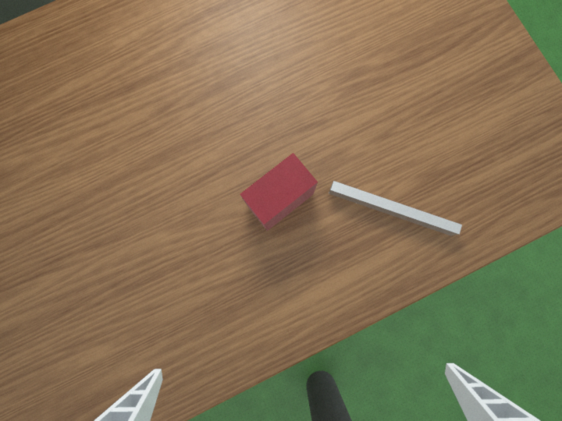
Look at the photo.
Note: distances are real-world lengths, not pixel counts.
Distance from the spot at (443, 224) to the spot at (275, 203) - 202 mm
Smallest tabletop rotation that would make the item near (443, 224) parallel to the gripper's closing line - 21 deg
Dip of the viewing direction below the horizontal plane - 81 deg
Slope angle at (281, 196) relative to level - 0 deg
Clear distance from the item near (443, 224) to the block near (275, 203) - 19 mm
